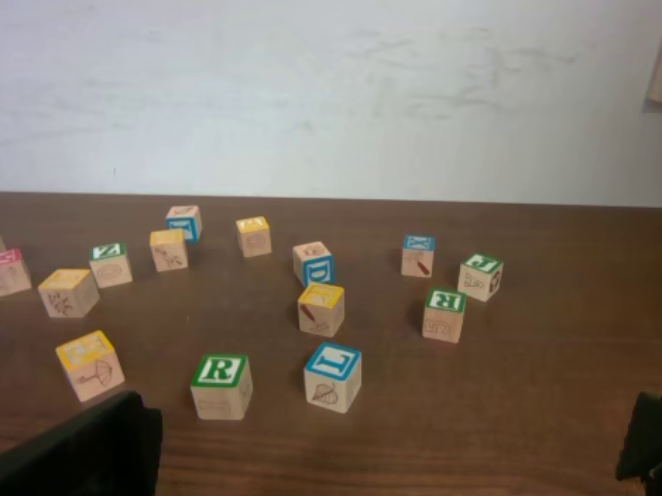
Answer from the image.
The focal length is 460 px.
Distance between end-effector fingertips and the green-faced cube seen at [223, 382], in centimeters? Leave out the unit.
22.6

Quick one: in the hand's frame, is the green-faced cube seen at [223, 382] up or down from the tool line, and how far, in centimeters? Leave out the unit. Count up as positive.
-12.7

